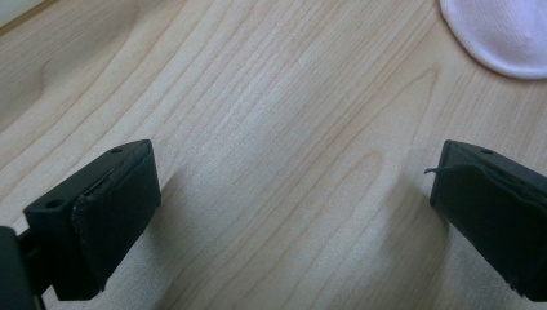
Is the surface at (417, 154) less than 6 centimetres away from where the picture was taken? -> no
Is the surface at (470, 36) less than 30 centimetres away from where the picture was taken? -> yes
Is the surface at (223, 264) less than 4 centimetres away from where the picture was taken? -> no
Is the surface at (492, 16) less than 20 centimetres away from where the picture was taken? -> yes
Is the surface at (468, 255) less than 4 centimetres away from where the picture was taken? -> no
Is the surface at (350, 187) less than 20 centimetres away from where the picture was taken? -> yes
